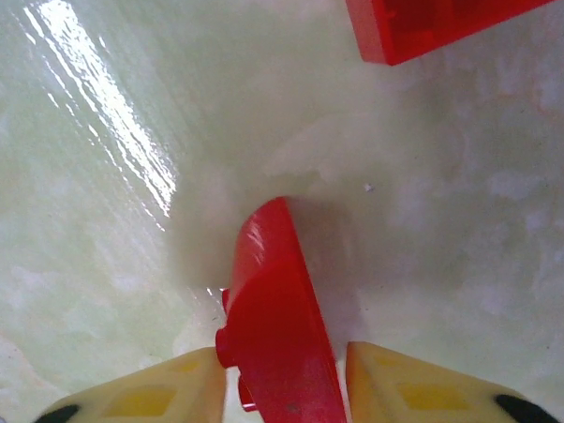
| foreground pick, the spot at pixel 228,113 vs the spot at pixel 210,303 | the spot at pixel 228,113 |
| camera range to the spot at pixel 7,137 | 9 centimetres |
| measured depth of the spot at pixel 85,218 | 10 centimetres |
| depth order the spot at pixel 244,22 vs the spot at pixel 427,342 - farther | the spot at pixel 427,342 |
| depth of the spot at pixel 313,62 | 8 centimetres |
